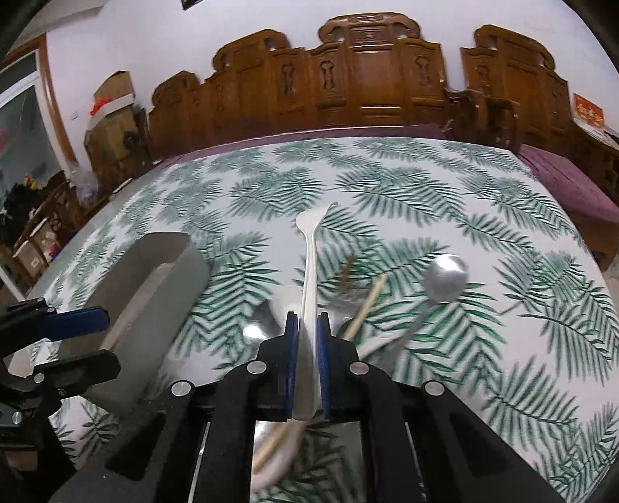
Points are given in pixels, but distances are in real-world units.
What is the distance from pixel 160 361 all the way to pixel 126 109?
224.9 centimetres

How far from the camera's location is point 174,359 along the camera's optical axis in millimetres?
189

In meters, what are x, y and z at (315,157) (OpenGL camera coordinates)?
(0.012, 0.203, -0.499)

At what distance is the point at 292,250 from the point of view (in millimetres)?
276

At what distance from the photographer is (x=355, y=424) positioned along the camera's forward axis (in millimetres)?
130

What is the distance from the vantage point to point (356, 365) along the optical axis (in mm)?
80

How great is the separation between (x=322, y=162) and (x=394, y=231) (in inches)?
10.34

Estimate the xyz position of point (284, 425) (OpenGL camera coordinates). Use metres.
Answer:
(-0.016, -0.111, -0.126)

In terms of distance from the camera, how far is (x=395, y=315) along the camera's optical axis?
0.189m

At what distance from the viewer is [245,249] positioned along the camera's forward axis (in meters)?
0.294

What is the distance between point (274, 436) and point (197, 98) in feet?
5.957

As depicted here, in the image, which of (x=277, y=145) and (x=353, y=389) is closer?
(x=353, y=389)

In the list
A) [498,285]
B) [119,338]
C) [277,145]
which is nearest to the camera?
[498,285]

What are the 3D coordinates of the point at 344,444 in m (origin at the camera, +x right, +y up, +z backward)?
(0.023, -0.125, -0.120)

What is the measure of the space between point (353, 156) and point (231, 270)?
1.125 ft

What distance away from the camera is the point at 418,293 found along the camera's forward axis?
20.0 centimetres

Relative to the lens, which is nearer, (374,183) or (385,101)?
(374,183)

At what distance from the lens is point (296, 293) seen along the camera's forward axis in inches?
8.04

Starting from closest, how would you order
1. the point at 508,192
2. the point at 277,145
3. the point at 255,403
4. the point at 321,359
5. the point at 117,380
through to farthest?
the point at 255,403 → the point at 321,359 → the point at 117,380 → the point at 508,192 → the point at 277,145

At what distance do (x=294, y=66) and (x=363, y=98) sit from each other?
1.381 ft

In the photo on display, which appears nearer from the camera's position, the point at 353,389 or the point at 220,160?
the point at 353,389

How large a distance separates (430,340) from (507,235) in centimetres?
18.6

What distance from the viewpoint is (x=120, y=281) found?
24.7 cm
